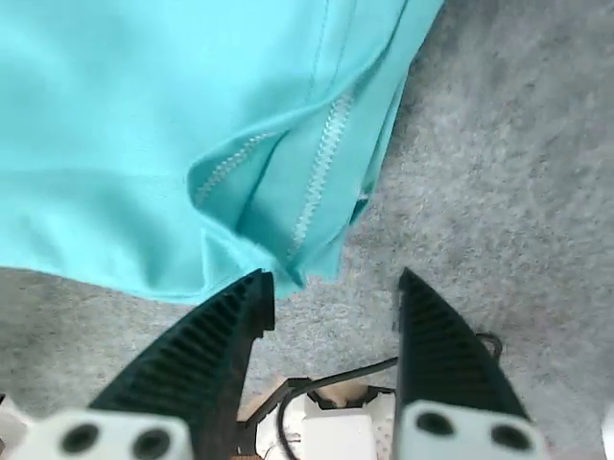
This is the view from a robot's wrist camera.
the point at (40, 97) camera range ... 5.8 inches
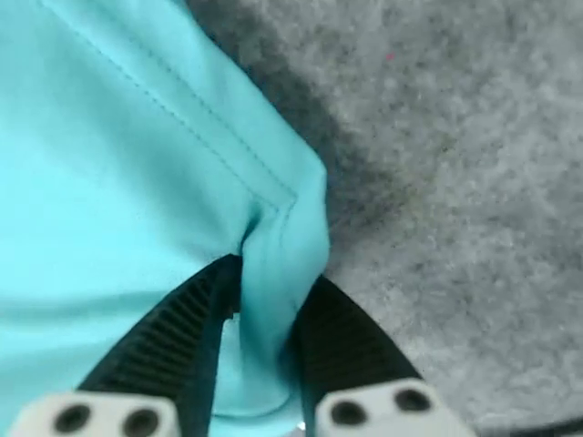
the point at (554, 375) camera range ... 5.5 inches
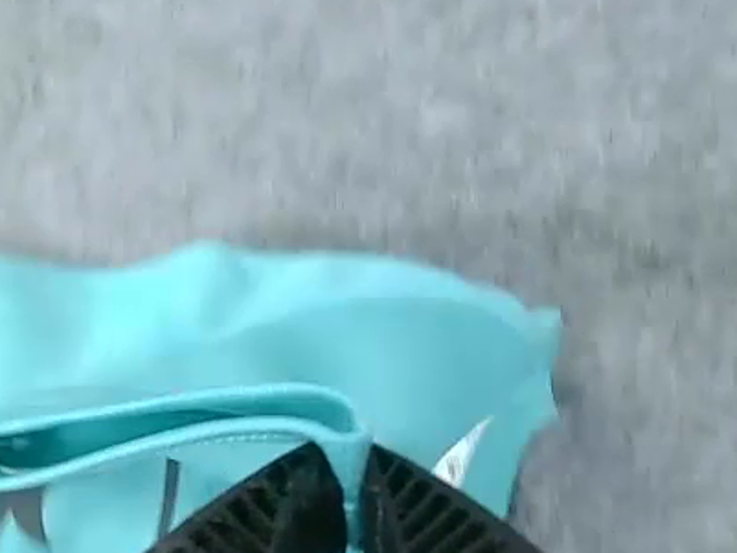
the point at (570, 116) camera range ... 10.6 inches
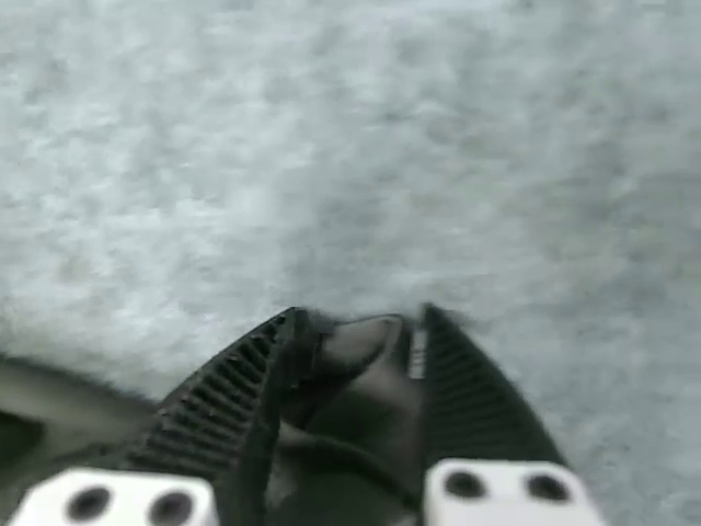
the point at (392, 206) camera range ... 4.6 inches
